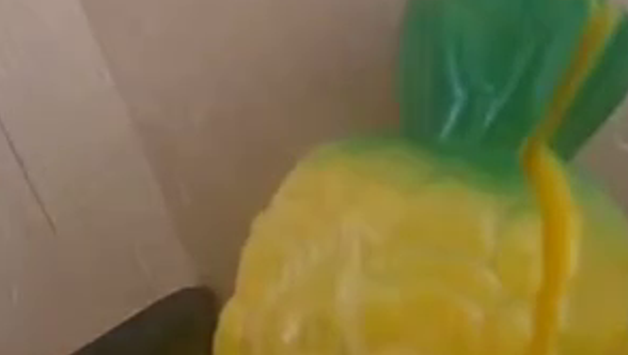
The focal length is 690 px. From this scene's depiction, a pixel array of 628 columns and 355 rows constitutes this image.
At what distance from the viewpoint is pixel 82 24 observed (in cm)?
9.8

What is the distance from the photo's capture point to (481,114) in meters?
0.079

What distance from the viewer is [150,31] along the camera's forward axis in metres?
0.098

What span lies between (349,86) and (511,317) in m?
0.043

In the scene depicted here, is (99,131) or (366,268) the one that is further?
(99,131)

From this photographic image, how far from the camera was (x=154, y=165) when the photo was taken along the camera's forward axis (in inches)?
4.04

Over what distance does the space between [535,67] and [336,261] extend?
32mm

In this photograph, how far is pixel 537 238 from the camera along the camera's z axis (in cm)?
7.1

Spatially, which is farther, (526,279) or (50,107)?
(50,107)

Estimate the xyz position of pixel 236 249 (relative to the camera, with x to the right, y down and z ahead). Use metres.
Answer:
(-0.012, 0.011, 0.105)

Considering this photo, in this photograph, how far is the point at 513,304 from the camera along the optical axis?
0.227 ft

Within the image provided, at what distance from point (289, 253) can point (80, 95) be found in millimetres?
45

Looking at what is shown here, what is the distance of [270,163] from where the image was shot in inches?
4.02

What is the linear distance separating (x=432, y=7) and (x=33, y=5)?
5.5 centimetres

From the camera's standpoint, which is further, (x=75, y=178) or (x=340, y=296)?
(x=75, y=178)

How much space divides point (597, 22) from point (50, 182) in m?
0.078

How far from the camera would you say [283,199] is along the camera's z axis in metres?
0.079

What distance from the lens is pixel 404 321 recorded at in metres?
0.069

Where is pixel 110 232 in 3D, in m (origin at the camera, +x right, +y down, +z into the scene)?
(-0.031, 0.008, 0.105)

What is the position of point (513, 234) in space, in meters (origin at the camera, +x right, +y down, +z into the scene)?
(0.021, 0.006, 0.071)
